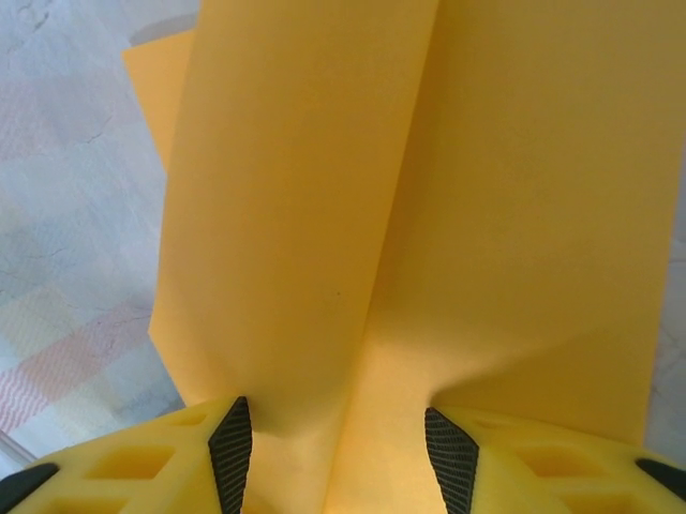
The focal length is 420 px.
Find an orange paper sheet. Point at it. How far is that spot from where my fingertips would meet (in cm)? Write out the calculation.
Where the fingertips would meet: at (344, 417), depth ≈ 9.3 cm
Orange paper sheet: at (504, 293), depth ≈ 6.7 cm
Ahead = object depth − fingertip depth = 6.7 − 9.3 = -2.6 cm
Right of the fingertips ≈ 2.5 cm
Down from the fingertips ≈ -2.9 cm
Distance = √(ahead² + right² + down²) = √((-2.6)² + 2.5² + (-2.9)²) = 4.6 cm
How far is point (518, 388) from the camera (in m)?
0.074
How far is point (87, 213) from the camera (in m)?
0.132
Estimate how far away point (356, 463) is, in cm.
10.4
